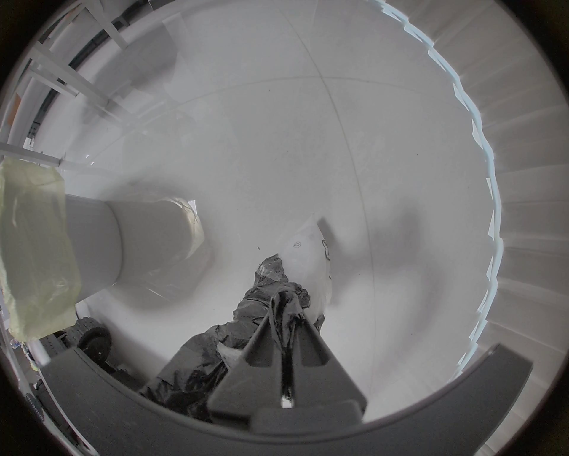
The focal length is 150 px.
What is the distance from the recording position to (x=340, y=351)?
24.4 centimetres

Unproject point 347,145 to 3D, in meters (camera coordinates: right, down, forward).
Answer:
(0.104, -0.136, 0.223)

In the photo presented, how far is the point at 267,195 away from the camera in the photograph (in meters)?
0.219

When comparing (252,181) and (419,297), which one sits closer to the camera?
(252,181)

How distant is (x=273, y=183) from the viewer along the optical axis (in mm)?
219

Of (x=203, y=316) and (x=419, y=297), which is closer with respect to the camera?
(x=203, y=316)

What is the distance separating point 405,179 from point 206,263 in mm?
376

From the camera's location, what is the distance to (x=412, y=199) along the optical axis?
0.237 metres

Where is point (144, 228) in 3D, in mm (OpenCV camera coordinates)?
(-240, 0, 208)

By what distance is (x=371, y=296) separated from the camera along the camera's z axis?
0.240 metres

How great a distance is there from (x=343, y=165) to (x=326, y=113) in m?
0.096

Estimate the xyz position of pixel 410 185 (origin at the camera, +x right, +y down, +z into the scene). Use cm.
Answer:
(23.8, -8.2, 23.5)

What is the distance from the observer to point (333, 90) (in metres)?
0.216

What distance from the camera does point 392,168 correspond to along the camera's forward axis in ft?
0.756

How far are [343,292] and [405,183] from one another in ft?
0.749

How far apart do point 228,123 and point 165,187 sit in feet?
0.473

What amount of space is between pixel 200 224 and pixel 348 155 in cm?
25.7

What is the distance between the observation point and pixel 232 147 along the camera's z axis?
212 millimetres

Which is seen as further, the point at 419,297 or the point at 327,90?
the point at 419,297

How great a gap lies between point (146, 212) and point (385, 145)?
0.437 m

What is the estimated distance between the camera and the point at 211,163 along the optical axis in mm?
211
